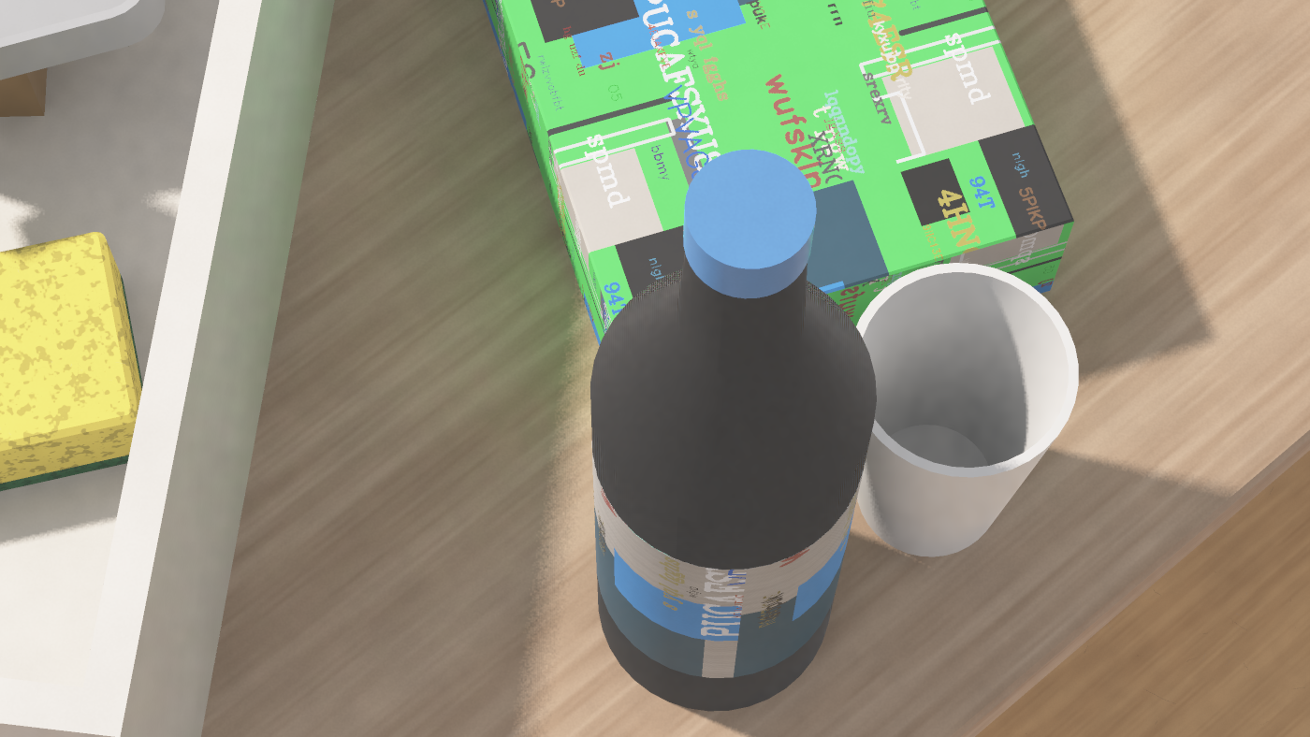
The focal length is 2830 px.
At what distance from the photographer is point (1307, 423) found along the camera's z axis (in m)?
0.947

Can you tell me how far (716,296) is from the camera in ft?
2.162

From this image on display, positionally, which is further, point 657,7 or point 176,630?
point 657,7

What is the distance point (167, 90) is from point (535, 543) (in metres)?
0.210

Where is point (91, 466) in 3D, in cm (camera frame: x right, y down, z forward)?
(-18.5, 3.2, 93.0)

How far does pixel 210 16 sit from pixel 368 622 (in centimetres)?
23.0

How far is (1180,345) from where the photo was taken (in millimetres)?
957

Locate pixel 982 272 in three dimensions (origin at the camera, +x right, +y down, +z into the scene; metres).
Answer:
(0.098, -0.029, 0.850)

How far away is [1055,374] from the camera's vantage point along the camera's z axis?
853 millimetres

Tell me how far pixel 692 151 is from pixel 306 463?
165mm

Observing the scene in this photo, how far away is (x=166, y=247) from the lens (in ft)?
3.164

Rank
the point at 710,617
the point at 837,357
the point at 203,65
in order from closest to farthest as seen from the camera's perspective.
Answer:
the point at 837,357 → the point at 710,617 → the point at 203,65

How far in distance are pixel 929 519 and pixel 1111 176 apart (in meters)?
0.168

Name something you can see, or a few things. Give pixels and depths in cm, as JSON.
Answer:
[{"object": "cup", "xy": [959, 401], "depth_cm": 92.3}]

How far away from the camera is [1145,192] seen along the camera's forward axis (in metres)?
0.978

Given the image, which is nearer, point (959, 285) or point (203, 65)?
point (959, 285)

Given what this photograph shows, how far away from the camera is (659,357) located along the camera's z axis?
0.711 metres

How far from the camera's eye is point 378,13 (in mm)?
1002
